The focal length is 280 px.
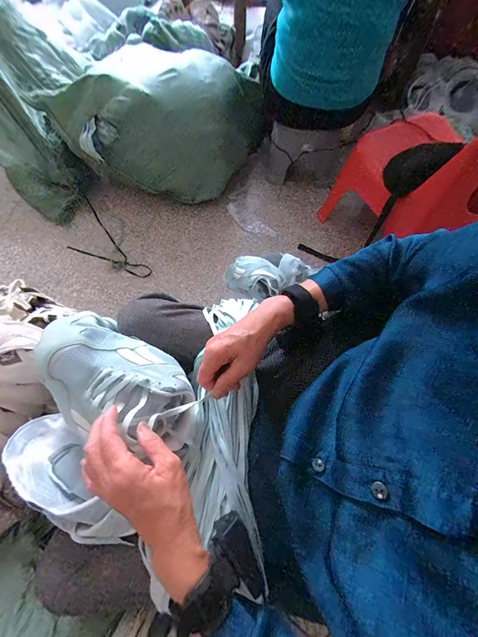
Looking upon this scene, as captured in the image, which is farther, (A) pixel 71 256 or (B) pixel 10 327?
(A) pixel 71 256

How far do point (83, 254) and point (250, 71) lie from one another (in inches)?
39.46

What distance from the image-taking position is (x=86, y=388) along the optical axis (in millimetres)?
363

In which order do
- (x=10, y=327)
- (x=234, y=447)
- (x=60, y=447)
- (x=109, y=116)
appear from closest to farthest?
(x=234, y=447) < (x=60, y=447) < (x=10, y=327) < (x=109, y=116)

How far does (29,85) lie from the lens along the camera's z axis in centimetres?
101.5

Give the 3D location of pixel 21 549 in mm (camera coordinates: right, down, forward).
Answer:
(-434, 460, 553)

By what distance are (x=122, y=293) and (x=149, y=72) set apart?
77.4 centimetres

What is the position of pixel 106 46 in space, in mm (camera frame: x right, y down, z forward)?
(-650, -1337, 1363)

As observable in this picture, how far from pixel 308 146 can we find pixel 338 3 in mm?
513

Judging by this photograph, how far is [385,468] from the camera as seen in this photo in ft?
0.794

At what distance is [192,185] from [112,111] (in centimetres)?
32.6

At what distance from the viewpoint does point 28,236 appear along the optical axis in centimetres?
109.7

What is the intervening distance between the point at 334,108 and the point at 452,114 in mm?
682

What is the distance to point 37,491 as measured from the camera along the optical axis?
1.279 ft

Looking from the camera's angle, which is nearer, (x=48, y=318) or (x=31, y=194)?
(x=48, y=318)

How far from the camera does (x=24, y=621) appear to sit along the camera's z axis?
1.506 feet

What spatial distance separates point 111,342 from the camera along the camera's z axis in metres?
0.404

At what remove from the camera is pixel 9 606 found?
0.473 meters

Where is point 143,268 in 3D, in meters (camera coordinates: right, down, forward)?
(-0.358, -0.189, 1.038)

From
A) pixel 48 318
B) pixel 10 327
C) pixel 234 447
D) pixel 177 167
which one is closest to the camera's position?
pixel 234 447

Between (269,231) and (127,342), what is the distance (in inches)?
32.50

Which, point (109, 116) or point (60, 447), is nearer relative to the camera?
point (60, 447)

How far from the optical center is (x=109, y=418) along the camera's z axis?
29.9 cm
